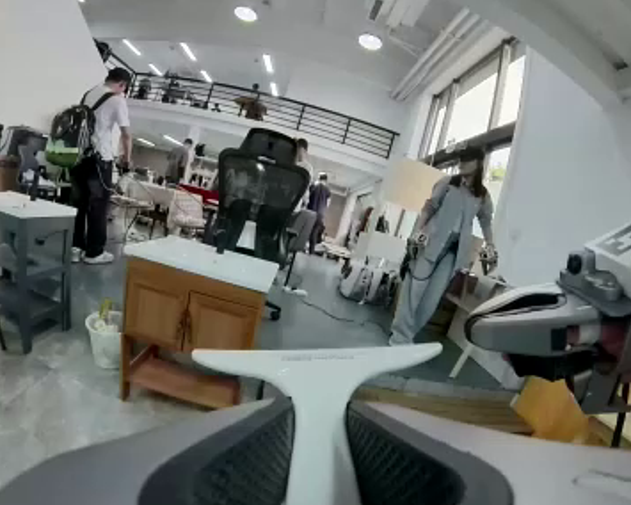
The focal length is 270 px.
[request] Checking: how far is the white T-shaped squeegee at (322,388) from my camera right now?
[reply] around 0.4 feet
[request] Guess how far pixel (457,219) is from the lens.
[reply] around 6.0 feet
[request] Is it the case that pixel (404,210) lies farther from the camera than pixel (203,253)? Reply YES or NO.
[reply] YES
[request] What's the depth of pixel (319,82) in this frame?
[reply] around 21.0 feet
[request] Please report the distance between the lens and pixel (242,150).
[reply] around 4.6 feet
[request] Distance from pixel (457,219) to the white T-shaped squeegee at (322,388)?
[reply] around 6.6 feet
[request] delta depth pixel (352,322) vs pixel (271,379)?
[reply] around 7.4 feet
